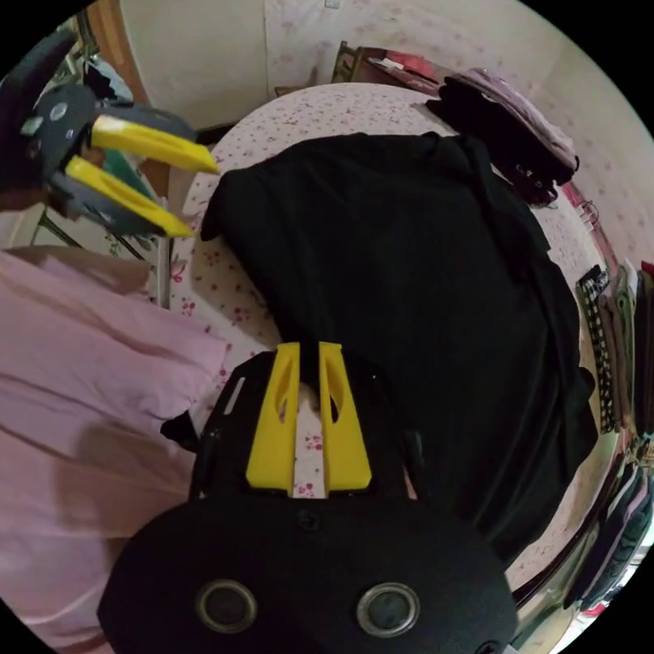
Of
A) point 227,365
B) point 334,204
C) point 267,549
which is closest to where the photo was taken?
point 267,549

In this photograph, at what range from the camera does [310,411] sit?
23.6cm

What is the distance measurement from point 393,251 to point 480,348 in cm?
18.1

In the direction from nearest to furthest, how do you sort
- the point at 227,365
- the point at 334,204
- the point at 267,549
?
1. the point at 267,549
2. the point at 227,365
3. the point at 334,204

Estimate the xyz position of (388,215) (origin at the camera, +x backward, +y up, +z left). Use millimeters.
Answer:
(-308, 164, -92)

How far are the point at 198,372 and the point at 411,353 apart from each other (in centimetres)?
24.5

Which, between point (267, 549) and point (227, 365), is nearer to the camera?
point (267, 549)

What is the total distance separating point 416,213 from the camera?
323mm

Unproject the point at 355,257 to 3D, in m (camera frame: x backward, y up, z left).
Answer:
(-0.279, 0.087, -0.036)

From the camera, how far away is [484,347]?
28.2 cm

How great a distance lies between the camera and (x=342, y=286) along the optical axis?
10.50 inches

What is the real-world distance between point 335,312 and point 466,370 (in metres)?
0.189

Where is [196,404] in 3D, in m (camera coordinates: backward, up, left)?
(-0.219, -0.086, 0.148)

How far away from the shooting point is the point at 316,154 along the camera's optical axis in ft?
1.029

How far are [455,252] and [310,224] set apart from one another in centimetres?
22.5

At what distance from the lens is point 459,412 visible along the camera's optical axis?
0.252 meters

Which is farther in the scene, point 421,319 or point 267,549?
point 421,319

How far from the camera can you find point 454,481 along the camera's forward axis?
22.8cm

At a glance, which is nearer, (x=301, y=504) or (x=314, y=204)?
(x=301, y=504)

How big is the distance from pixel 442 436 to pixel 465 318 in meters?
0.160

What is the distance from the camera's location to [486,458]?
0.793 feet

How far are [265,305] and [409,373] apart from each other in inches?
7.43

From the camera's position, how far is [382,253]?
28.8 cm
